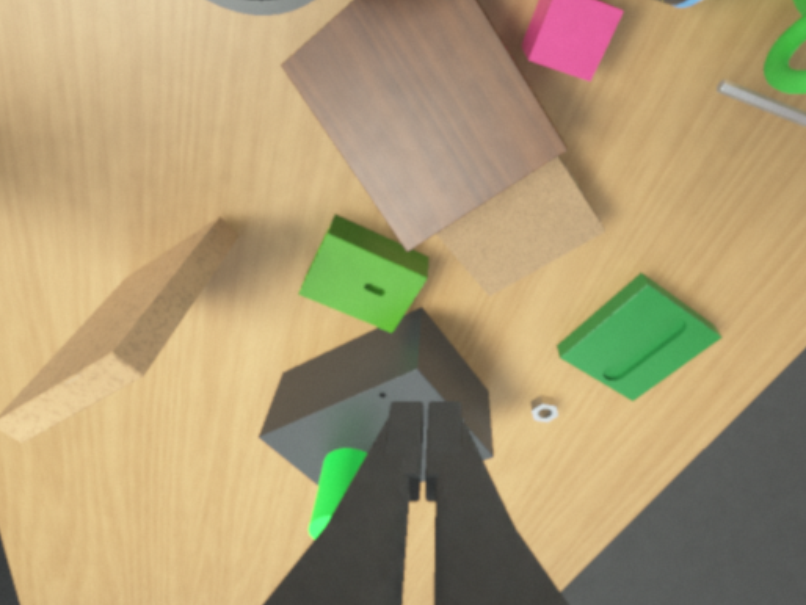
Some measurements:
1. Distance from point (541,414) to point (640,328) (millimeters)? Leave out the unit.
115
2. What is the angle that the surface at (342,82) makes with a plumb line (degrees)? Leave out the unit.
70
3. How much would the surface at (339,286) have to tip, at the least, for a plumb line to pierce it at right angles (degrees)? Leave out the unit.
0
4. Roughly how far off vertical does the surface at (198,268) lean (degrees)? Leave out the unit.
0
